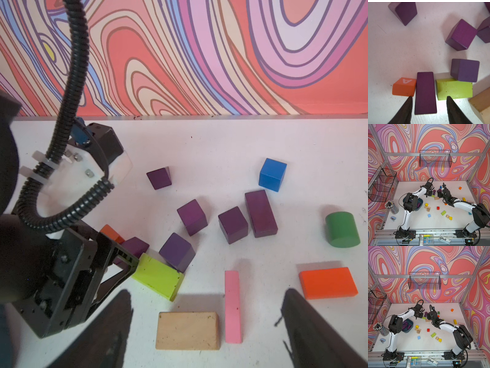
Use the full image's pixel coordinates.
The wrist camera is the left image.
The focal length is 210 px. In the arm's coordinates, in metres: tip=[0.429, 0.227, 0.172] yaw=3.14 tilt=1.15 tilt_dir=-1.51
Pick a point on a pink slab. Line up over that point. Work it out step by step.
Pink slab: at (232, 305)
Where the gripper would land: (225, 334)
Offset right in the picture ≈ 0.008 m
Offset up in the picture ≈ 0.023 m
Picture right, in the arm's axes = (cos(yaw), sin(yaw)) = (cos(3.14), sin(3.14)) = (-1.000, 0.002)
Picture up, in the arm's axes = (-sin(yaw), cos(yaw)) = (-0.002, -1.000)
Move = offset right * picture right + offset up * picture up = 0.008 * (-1.000, 0.002) + 0.023 * (-0.002, -1.000) = (-0.008, -0.023) m
Goal = tip + move = (0.429, 0.227) + (-0.008, -0.023) = (0.421, 0.204) m
Distance to move = sqrt((-0.008)^2 + (-0.023)^2) = 0.024 m
Already lined up (within 0.02 m)? 0.024 >= 0.02, so no
